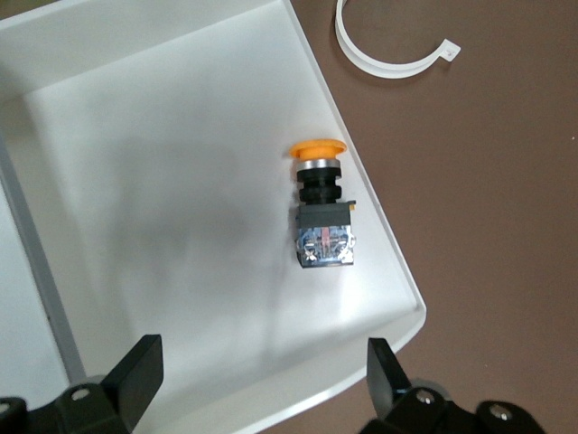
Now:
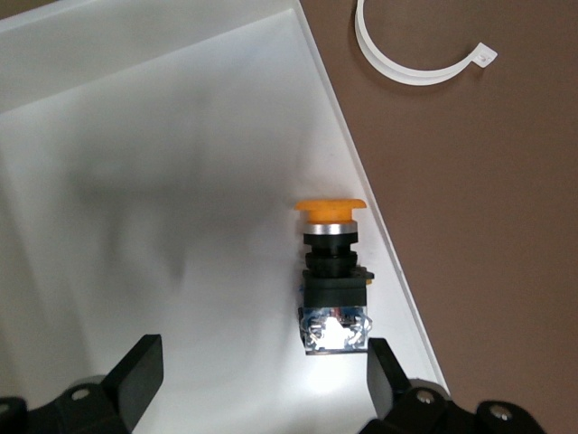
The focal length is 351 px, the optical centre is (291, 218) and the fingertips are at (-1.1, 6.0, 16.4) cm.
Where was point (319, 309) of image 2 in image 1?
[312, 229]
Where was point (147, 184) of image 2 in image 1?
[162, 143]
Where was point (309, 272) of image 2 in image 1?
[302, 204]
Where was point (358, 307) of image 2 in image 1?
[344, 227]
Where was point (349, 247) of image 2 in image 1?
[334, 181]
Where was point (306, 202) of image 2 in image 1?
[297, 144]
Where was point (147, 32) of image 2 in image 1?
[161, 16]
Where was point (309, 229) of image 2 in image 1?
[301, 166]
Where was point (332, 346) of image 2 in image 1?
[324, 260]
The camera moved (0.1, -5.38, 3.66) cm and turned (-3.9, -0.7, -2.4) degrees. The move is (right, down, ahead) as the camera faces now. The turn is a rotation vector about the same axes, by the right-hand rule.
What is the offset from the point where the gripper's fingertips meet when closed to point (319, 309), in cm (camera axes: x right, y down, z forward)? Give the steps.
In image 1: (312, 229)
Lens distortion: small
Corrected for the turn = (312, 229) rotated by (3.9, 0.7, 2.4) degrees = (316, 206)
Shift in y = 206 − 309 = -103 px
Pixels from centre = 206 − 218 = -12 px
Depth = (focal length × move down − pixels from centre × move ahead) ÷ shift = (351 × (-5.38) − (-12) × 3.66) ÷ (-103) = (-1888.38 − (-43.92)) ÷ (-103) = -1844.46 ÷ (-103) = 17.9 cm
Right of the camera = (x − centre x) × depth ÷ focal length = (319 − 291) × 17.9 ÷ 351 = 1.4 cm
Down from the camera = (y − centre y) × depth ÷ focal length = (309 − 218) × 17.9 ÷ 351 = 4.6 cm
Offset = (right, down, depth) − fingertips = (1.4, 4.6, 17.9) − (-1.1, 6.0, 16.4) = (2.5, -1.4, 1.5) cm
Is that point where the fingertips would close? no
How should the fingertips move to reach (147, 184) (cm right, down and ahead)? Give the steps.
In image 1: (162, 143)
Lens distortion: small
Corrected for the turn = (162, 143) rotated by (3.9, 0.7, 2.4) degrees = (168, 113)
Shift in y = 113 − 184 = -71 px
Pixels from centre = 113 − 218 = -105 px
Depth = (focal length × move down − pixels from centre × move ahead) ÷ shift = (351 × (-5.38) − (-105) × 3.66) ÷ (-71) = (-1888.38 − (-384.3)) ÷ (-71) = -1504.08 ÷ (-71) = 21.2 cm
Right of the camera = (x − centre x) × depth ÷ focal length = (147 − 291) × 21.2 ÷ 351 = -8.7 cm
Down from the camera = (y − centre y) × depth ÷ focal length = (184 − 218) × 21.2 ÷ 351 = -2.1 cm
Offset = (right, down, depth) − fingertips = (-8.7, -2.1, 21.2) − (-1.1, 6.0, 16.4) = (-7.6, -8.1, 4.8) cm
Is that point where the fingertips would close? no
